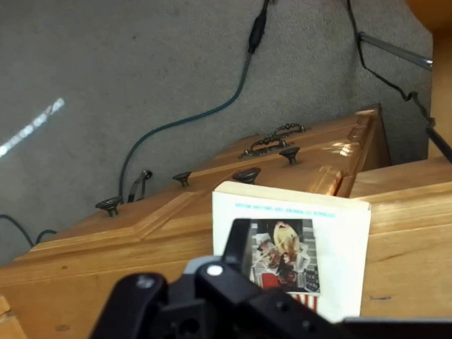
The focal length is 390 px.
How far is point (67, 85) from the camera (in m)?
1.22
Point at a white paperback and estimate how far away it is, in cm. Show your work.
Position in the image: (341, 247)
Edges: (212, 241), (365, 263)
Apparent size = sqrt((365 - 212)^2 + (263 - 241)^2) = 155 px
Actual size: about 10.6 cm
Distance from the camera = focal length * actual size / apparent size = 390 * 10.6 / 155 = 26.7 cm
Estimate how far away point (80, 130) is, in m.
1.27
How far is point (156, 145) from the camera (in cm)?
119.7
